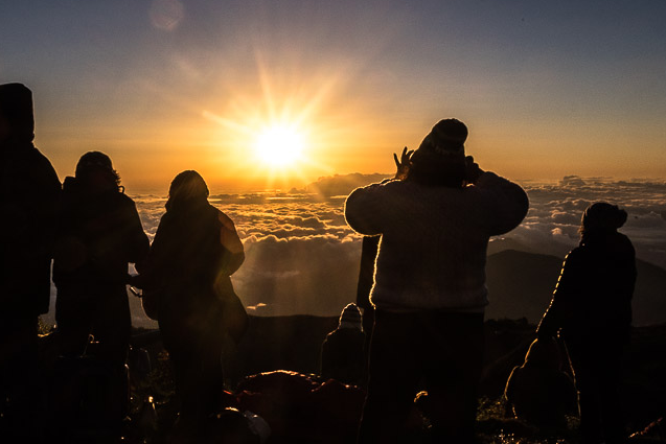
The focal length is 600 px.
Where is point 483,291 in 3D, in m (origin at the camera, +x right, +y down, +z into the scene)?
(0.93, 0.44, 3.86)

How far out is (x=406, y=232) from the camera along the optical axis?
149 inches

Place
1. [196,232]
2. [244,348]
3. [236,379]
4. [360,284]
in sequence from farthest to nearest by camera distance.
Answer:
[244,348] > [236,379] > [360,284] > [196,232]

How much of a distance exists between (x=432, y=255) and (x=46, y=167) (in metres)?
2.72

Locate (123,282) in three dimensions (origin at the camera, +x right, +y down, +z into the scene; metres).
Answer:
(-2.01, 0.58, 5.62)

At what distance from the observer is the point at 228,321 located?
18.3ft

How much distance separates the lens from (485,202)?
151 inches

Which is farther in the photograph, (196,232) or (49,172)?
(196,232)

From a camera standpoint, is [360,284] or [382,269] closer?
[382,269]

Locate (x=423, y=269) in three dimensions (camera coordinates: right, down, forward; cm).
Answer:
(55, 29, 375)

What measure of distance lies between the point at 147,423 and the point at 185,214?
2.13 m

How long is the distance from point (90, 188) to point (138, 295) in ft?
3.74

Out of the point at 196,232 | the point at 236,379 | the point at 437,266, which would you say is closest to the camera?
the point at 437,266

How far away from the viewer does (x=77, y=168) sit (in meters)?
5.57

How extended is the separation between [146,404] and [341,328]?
3.20 meters

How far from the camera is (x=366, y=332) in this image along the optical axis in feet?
21.7

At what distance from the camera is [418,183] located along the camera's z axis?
3869 mm

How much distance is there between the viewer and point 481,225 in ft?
12.5

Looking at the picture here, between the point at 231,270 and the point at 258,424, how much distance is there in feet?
4.64

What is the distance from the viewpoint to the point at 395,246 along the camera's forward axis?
12.5 ft

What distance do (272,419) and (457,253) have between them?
2.97 m

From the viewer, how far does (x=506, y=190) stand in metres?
3.94

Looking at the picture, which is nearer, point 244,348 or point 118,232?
point 118,232
